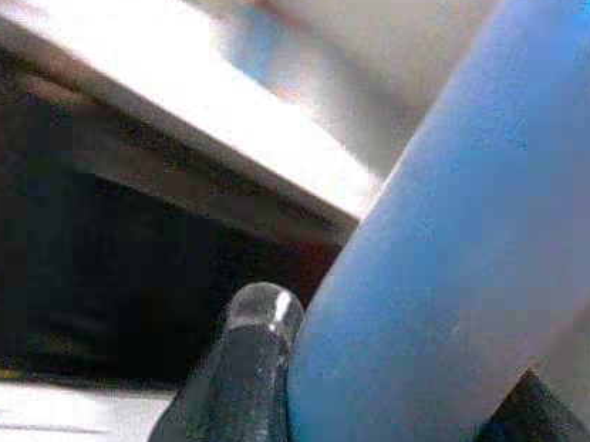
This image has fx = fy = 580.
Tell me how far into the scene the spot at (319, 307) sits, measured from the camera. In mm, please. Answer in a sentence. From where the picture was taken, the spot at (319, 307) is about 66 millimetres away.
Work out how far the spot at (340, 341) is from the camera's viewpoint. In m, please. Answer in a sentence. Seen from the camera, the spot at (340, 341) lies at a depth of 0.06 metres.
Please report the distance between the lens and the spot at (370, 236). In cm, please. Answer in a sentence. The range from the camera to the spot at (370, 236) is 6 centimetres.
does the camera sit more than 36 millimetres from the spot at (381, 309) yes
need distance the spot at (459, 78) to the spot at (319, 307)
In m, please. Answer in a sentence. The estimated distance from the spot at (319, 307) to the spot at (459, 78) is 0.03 metres.
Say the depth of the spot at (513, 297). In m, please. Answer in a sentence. The spot at (513, 297) appears at a camera distance of 0.06 metres.
